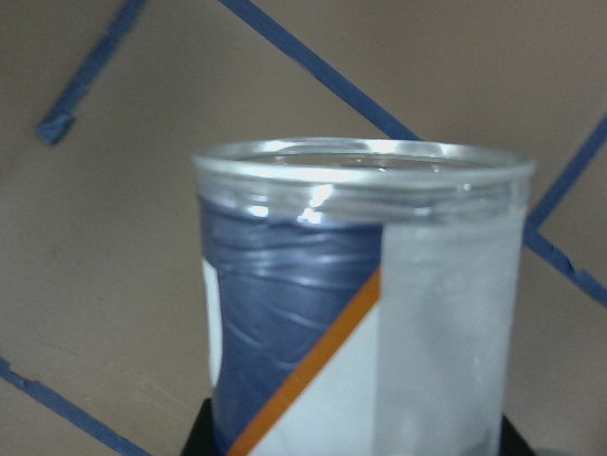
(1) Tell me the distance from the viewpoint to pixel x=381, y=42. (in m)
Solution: 0.28 metres
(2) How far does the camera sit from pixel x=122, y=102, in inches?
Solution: 11 inches
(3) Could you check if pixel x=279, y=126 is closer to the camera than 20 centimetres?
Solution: No
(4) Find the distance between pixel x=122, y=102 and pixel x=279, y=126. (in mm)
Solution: 84 millimetres
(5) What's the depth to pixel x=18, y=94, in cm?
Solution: 27 centimetres
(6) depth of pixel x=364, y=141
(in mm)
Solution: 276 millimetres
